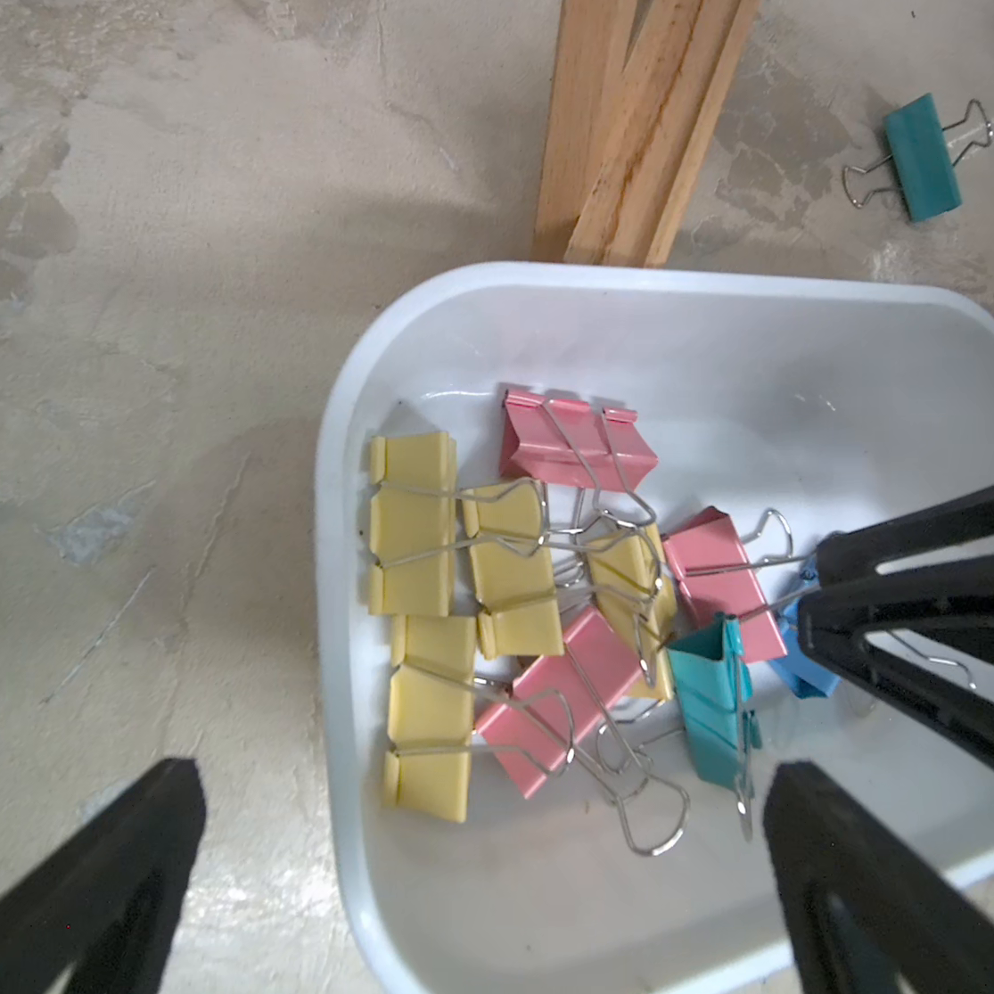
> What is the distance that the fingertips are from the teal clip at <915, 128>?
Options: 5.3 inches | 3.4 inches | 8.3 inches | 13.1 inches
13.1 inches
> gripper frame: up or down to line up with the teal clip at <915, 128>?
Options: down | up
up
